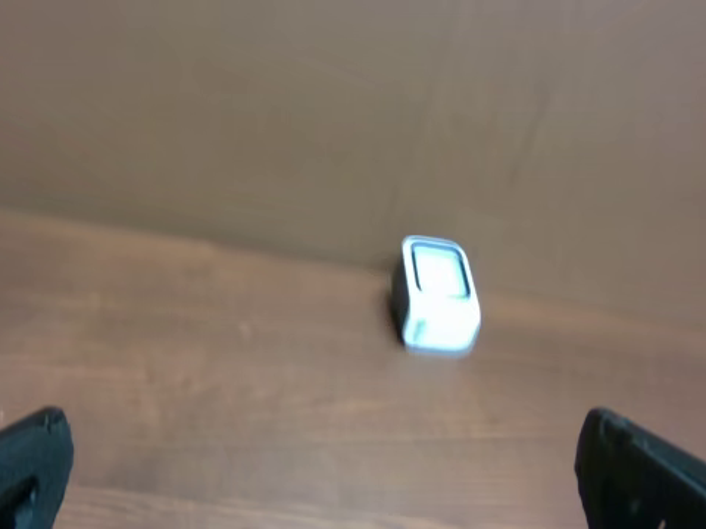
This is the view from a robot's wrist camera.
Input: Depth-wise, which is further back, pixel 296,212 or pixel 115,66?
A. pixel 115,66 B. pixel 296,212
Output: B. pixel 296,212
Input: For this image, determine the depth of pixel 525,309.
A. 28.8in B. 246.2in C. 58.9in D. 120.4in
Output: A. 28.8in
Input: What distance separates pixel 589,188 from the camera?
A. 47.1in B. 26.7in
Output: B. 26.7in
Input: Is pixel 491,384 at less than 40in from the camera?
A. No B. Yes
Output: B. Yes
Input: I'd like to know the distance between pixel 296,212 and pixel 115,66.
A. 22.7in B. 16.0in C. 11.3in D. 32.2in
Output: C. 11.3in
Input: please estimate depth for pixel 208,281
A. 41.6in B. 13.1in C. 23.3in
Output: C. 23.3in
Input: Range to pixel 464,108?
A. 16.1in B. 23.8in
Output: B. 23.8in
